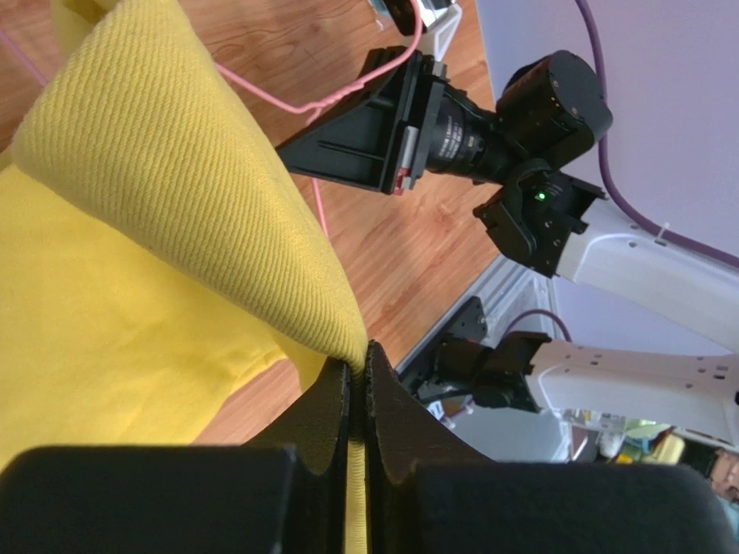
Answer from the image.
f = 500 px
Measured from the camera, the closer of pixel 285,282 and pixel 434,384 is pixel 285,282.
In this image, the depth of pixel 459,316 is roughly 26 inches.
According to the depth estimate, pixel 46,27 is 12 inches from the camera.
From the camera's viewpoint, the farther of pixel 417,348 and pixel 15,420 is pixel 417,348.
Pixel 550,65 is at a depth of 13 inches.
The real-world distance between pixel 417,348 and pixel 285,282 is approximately 20 inches.
